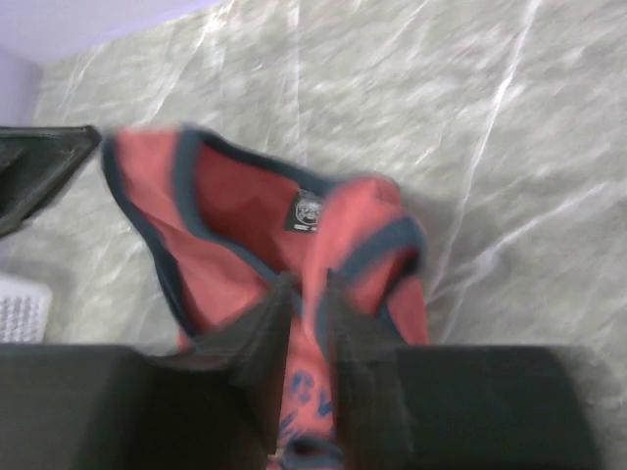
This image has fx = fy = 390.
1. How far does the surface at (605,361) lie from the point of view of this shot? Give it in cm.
The camera is 21.9 cm from the surface at (605,361).
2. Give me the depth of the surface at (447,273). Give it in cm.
The camera is 27.1 cm from the surface at (447,273).
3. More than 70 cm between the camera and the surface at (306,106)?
Nope.
